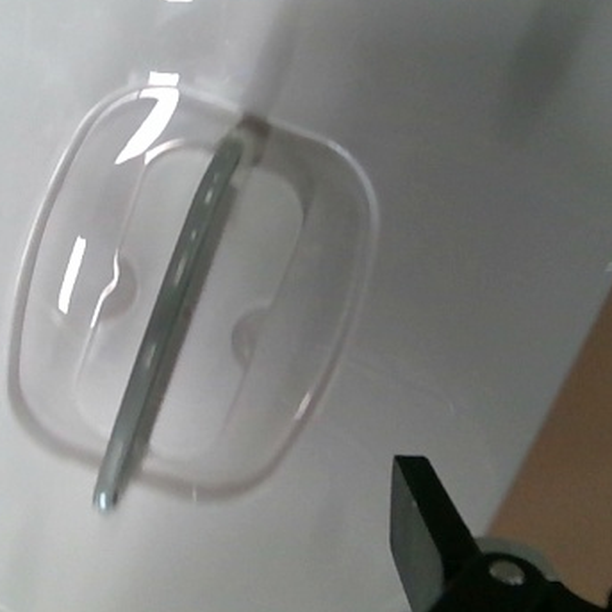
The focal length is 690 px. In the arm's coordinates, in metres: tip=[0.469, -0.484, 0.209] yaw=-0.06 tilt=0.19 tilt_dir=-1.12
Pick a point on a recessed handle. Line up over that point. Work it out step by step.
Recessed handle: at (166, 325)
Where the gripper would land: (181, 324)
Gap right in the image ≈ -0.005 m
Gap up in the image ≈ 0.000 m
Image right, in the arm's axes = (cos(yaw), sin(yaw)) = (cos(-0.06), sin(-0.06)) = (0.998, -0.060)
Image up, in the arm's axes = (-sin(yaw), cos(yaw)) = (0.060, 0.998)
Move = gap right × image right + gap up × image up = -0.005 × (0.998, -0.060) + 0.000 × (0.060, 0.998) = (-0.005, 0.000) m
Target = tip + move = (0.469, -0.484) + (-0.005, 0.000) = (0.464, -0.484) m
Length of the move = √((-0.005)² + 0.000²) = 0.005 m
Lined up before moving (within 0.02 m)? 0.005 < 0.02, so yes
